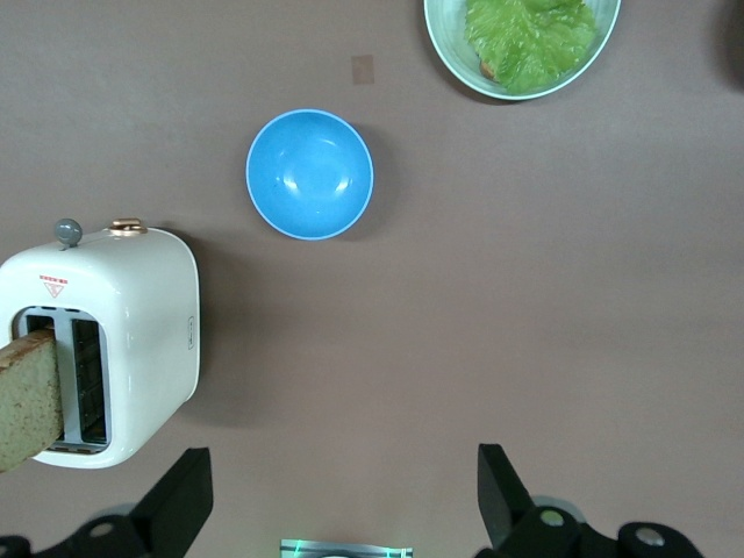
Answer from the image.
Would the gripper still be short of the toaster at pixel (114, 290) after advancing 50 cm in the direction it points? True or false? False.
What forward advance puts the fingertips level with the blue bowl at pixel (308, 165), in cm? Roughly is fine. 36 cm.
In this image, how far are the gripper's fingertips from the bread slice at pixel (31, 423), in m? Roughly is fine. 0.39 m.
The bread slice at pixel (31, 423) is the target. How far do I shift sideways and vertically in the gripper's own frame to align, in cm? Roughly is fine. 30 cm to the left, 9 cm down.
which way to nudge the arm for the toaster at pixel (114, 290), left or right Left.
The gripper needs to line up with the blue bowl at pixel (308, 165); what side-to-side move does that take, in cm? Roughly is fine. 7 cm to the left.
